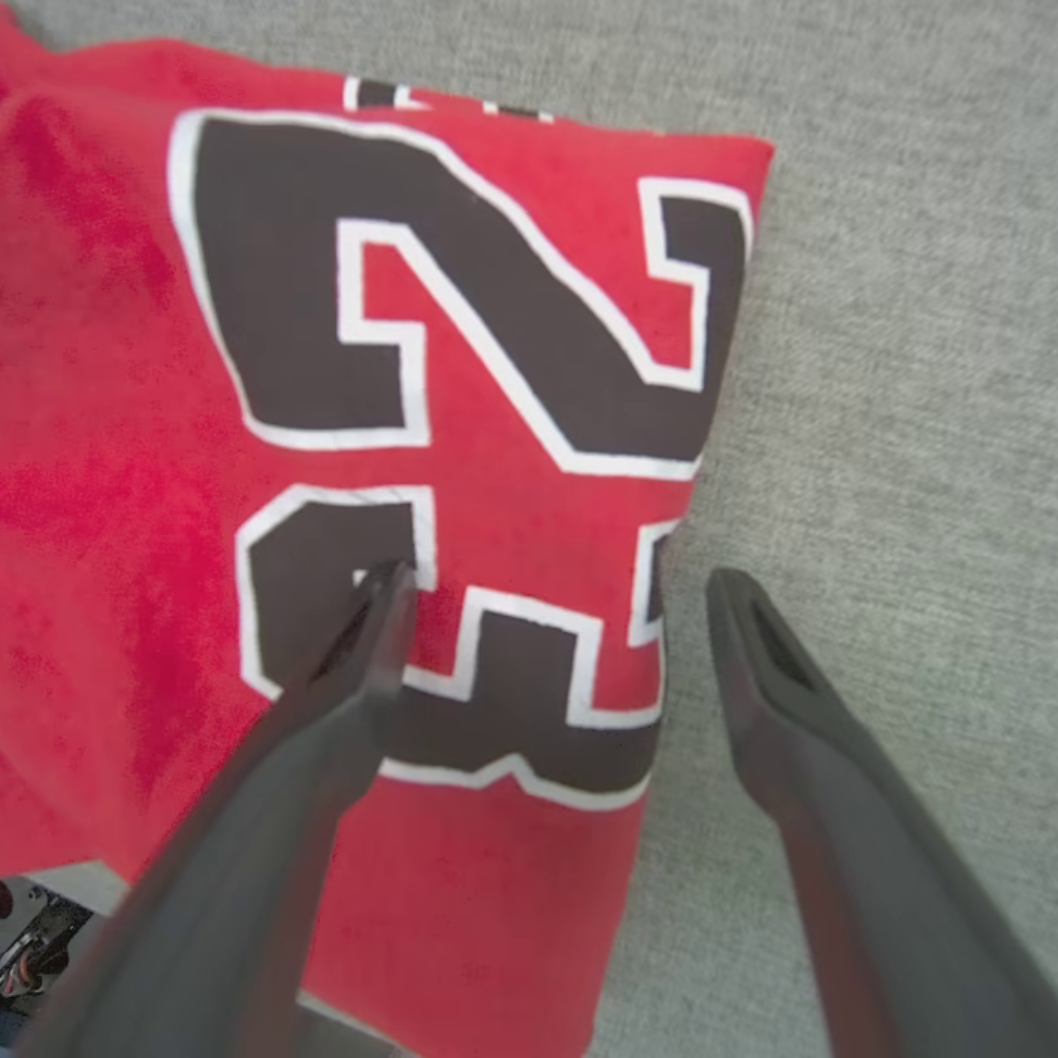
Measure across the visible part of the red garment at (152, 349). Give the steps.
True size ~ 15.3 cm
Endpoints: (49, 866), (212, 53)
Size in pixels = sqrt((212 - 49)**2 + (866 - 53)**2) = 829 px
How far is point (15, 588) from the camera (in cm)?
13.0
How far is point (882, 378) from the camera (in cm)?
11.4
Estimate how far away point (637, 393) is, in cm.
9.3
